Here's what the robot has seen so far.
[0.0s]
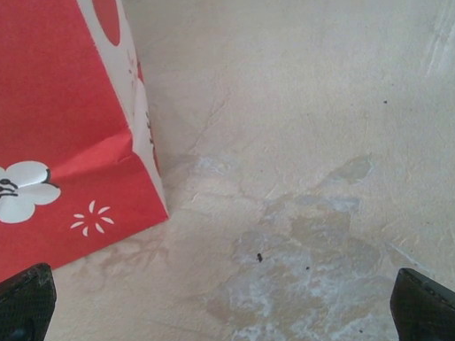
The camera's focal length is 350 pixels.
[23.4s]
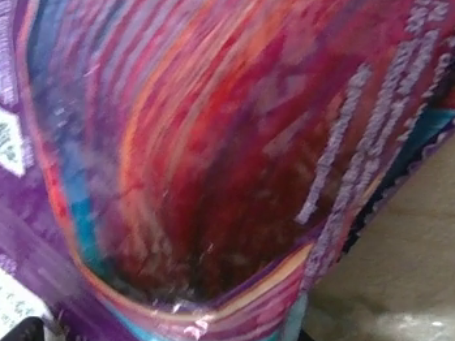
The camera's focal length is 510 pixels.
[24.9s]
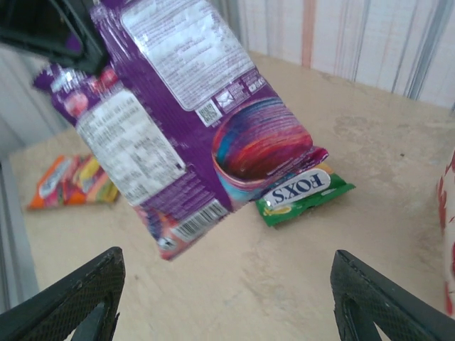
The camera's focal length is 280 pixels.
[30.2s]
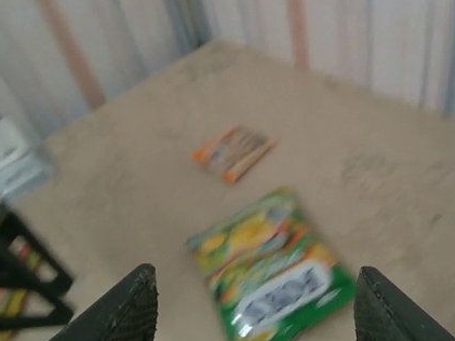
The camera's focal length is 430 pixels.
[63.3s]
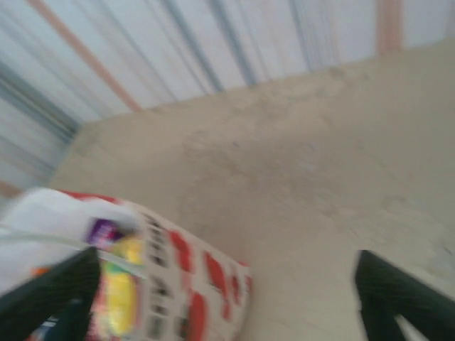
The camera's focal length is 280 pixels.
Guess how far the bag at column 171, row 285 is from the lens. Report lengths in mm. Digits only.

201

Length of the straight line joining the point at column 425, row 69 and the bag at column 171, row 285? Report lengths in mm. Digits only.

506

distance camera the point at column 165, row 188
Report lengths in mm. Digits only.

571

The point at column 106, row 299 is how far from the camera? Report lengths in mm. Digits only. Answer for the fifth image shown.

255

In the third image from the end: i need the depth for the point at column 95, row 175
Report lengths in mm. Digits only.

478

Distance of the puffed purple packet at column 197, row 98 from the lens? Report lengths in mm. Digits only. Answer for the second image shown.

65

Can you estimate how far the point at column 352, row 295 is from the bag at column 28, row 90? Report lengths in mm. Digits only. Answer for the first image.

146

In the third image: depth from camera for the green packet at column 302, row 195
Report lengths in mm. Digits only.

393

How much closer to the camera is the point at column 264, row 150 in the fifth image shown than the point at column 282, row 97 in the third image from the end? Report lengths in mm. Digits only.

124

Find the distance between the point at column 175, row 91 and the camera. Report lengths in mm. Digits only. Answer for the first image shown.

248

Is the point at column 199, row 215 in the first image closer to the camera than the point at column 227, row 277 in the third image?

Yes.

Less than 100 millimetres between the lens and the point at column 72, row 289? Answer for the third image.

Yes.

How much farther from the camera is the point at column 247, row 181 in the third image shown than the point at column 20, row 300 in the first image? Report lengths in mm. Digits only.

91

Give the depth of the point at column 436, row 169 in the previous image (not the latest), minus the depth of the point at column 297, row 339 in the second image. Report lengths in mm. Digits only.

417

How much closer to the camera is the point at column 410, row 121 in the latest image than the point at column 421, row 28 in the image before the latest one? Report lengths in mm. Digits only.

101

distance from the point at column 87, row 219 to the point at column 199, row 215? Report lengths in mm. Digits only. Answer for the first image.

55

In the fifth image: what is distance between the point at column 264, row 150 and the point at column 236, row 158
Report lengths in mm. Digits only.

57

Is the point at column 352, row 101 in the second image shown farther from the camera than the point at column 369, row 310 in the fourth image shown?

No.

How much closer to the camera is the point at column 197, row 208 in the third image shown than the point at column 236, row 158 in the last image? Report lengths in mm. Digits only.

357

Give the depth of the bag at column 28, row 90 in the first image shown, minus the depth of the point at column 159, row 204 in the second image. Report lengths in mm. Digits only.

35

